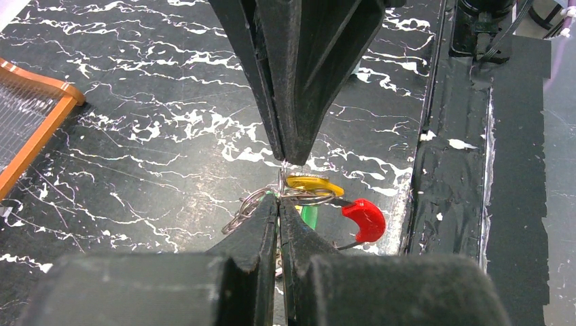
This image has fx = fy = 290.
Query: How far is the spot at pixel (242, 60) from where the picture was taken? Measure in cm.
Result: 11.6 cm, roughly.
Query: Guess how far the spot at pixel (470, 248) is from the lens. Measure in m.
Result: About 0.279 m from the camera.
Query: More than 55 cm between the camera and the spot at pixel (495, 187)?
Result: No
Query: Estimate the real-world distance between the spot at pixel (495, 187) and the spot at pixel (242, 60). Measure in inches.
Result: It's about 12.0 in.
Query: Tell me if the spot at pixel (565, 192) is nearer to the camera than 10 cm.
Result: No
